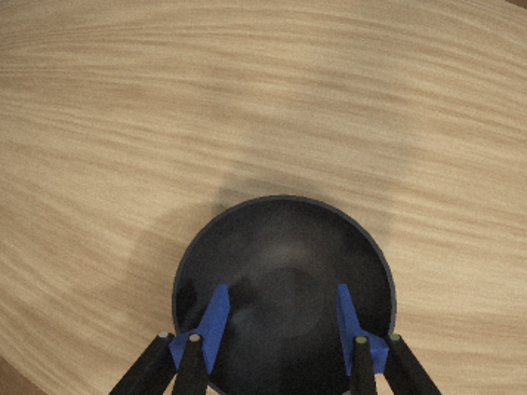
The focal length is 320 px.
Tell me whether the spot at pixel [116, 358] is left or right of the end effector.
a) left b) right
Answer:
a
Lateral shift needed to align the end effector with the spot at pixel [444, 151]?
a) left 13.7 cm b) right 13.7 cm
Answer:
b
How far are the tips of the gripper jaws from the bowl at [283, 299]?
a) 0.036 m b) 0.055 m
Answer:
b
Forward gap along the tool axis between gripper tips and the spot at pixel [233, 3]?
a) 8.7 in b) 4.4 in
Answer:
a
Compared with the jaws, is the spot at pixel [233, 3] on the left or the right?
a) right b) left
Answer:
b
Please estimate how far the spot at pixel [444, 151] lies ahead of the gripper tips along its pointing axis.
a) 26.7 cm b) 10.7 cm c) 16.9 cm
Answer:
b
